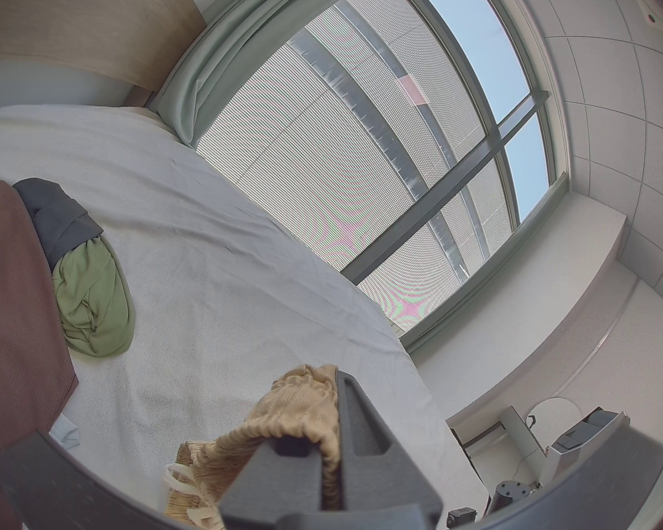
viewer distance to the point at (144, 211) (mm) = 328
3D distance between the point at (289, 336) and the point at (144, 211) (mm) = 412
distant one of the point at (157, 129), the point at (289, 336) = point at (157, 129)
the point at (437, 94) camera depth (mm) = 1087
lens-to-point at (483, 377) distance (mm) = 1453
